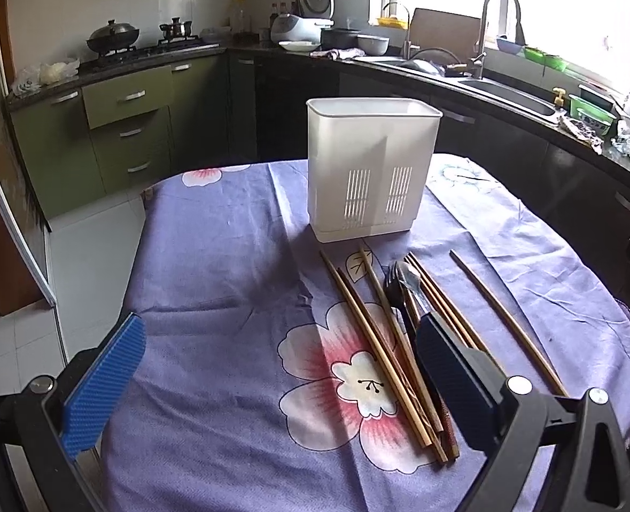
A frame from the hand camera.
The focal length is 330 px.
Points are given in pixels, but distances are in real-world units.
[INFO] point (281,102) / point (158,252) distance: 1329 millimetres
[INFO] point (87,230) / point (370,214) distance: 1697 millimetres
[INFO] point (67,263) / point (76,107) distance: 785 millimetres
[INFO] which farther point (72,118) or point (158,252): point (72,118)
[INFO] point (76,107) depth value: 1174 millimetres
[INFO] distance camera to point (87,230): 1475 millimetres
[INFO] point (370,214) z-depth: 380 millimetres
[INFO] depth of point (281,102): 1466 millimetres
